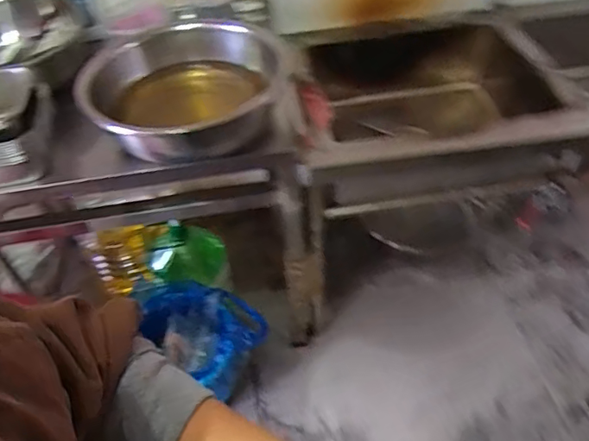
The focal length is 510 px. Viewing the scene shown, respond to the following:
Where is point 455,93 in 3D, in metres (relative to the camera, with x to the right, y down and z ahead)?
(0.441, -0.350, 1.439)

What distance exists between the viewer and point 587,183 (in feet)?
3.98

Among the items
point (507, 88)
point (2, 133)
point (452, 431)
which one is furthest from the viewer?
point (507, 88)

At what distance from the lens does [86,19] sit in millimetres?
1216

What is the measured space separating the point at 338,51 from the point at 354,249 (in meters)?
0.62

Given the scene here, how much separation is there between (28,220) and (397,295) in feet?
3.50

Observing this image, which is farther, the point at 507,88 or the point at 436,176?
the point at 507,88

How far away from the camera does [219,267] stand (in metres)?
1.48

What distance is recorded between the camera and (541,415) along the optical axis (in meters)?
1.40

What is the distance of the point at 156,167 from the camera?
3.080ft

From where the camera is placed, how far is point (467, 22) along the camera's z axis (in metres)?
1.33

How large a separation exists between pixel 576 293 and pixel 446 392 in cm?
51.4

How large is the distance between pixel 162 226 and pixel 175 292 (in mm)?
201

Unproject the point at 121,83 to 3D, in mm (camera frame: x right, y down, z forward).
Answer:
(-357, -283, 1035)

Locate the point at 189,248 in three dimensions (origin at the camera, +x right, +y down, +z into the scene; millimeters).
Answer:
(-299, 81, 1446)

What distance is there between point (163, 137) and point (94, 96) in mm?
258

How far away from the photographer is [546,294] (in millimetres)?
1606

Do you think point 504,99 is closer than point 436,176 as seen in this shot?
No

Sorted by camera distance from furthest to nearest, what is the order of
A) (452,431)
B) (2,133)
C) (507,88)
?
(507,88), (452,431), (2,133)

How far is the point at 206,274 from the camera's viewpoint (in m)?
1.48

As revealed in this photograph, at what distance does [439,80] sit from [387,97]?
0.15 m

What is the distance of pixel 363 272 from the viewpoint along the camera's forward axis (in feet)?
5.46

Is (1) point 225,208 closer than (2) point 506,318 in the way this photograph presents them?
Yes
